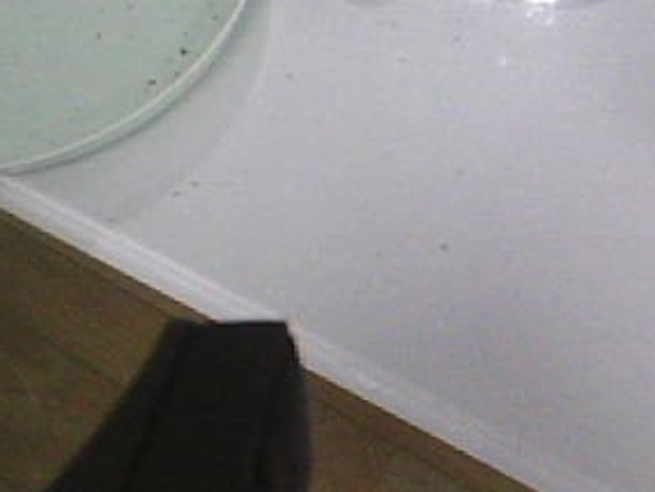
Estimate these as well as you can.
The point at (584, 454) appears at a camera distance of 33.9 cm.
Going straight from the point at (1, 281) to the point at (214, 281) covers 94.5 cm.
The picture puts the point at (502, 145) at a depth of 37.7 cm.
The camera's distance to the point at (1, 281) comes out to 126.8 cm.
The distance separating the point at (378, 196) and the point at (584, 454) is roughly 10.5 cm.
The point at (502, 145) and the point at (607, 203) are 4.1 cm apart.
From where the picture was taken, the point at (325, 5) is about 40.6 cm away.
